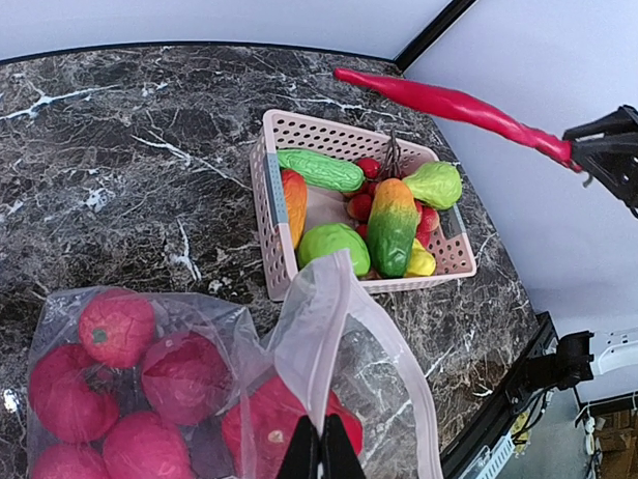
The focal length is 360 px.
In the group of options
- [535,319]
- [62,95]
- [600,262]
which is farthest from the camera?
[535,319]

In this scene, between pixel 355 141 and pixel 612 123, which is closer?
pixel 612 123

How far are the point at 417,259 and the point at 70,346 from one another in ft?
1.207

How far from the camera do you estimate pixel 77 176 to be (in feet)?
1.040

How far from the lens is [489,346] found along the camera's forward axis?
1.800 ft

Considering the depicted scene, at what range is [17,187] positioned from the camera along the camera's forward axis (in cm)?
27.5

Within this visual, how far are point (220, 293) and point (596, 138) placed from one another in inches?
15.45

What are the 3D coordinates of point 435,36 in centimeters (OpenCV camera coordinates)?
(29.0, -49.9, 75.0)

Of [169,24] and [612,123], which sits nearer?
[612,123]

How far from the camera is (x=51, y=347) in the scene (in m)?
0.213

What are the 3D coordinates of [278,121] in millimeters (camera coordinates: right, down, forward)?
(-47, -137, 398)

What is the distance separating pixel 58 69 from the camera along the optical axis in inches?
13.45

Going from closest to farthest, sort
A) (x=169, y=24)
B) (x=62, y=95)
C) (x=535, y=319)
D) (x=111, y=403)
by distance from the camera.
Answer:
(x=111, y=403) → (x=62, y=95) → (x=169, y=24) → (x=535, y=319)

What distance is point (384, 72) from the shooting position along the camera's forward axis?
746 millimetres

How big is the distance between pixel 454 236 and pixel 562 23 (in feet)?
1.809

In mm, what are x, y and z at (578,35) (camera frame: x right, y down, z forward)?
(537, -418, 511)

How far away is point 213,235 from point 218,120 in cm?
16.8

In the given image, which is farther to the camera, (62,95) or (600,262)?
(600,262)

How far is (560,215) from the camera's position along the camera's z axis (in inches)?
25.35

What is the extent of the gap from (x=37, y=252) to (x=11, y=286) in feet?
0.142

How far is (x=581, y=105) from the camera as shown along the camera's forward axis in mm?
554

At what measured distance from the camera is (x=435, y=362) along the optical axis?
47.1 centimetres

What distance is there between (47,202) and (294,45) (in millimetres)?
537
